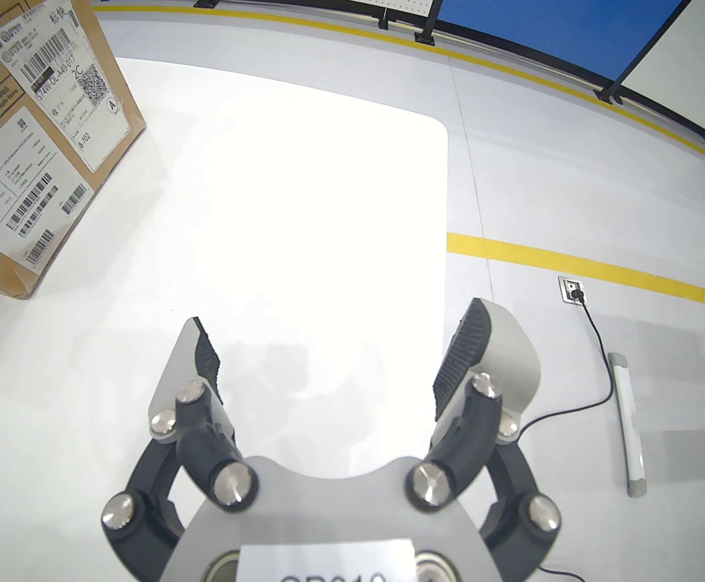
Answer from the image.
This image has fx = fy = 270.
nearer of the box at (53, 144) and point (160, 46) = The box at (53, 144)
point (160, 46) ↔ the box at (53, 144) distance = 1872 mm
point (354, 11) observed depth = 1624 mm
